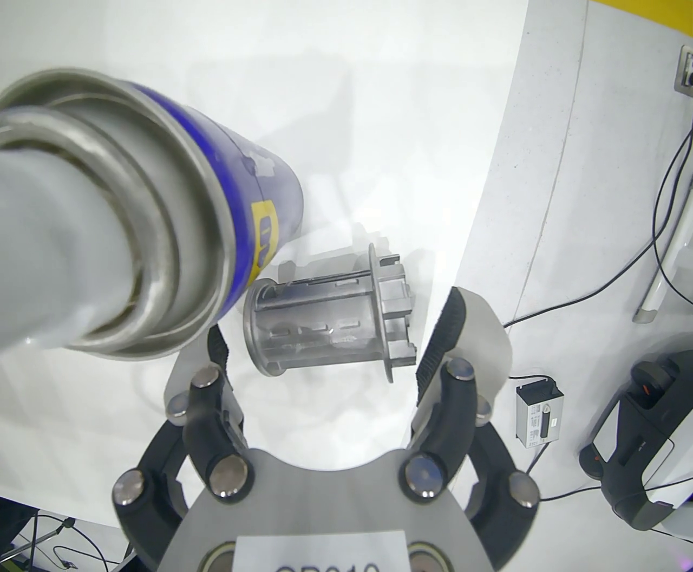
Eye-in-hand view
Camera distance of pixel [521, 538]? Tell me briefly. About 0.064 meters.
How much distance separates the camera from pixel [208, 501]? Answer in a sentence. It's roughly 0.061 meters from the lens.
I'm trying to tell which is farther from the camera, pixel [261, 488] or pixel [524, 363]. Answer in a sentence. I think pixel [524, 363].
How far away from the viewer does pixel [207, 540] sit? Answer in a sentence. It's 0.054 meters away.
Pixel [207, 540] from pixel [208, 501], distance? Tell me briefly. About 0.008 meters.
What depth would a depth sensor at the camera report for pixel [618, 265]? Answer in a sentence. I'd estimate 0.712 meters.
